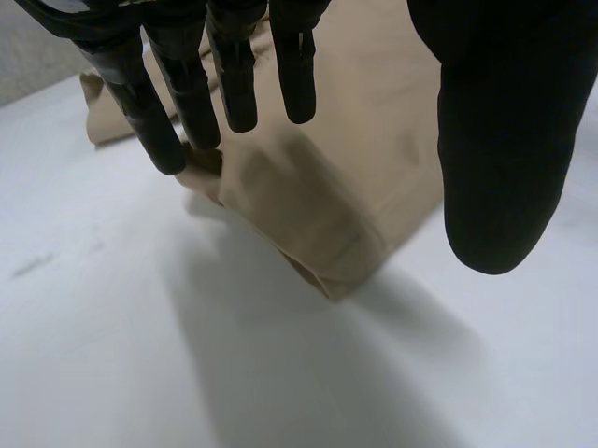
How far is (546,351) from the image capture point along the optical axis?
221 millimetres

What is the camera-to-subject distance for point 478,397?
0.21m

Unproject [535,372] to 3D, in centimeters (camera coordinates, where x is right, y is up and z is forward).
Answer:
(13.9, -8.6, 21.4)

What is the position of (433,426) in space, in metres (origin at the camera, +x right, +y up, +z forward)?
(0.077, -0.115, 0.210)

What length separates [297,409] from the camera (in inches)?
9.15

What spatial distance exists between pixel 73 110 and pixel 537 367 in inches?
25.69

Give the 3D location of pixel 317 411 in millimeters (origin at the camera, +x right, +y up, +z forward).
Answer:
(11, -116, 230)

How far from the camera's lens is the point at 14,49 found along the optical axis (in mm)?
614

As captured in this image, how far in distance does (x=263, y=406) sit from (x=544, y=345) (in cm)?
17.9

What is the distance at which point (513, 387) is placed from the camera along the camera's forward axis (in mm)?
211

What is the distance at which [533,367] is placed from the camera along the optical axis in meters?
0.22

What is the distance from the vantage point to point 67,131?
51.1 cm

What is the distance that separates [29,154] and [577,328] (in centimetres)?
61.3

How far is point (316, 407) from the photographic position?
231 mm

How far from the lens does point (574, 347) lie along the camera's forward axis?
21.9 centimetres
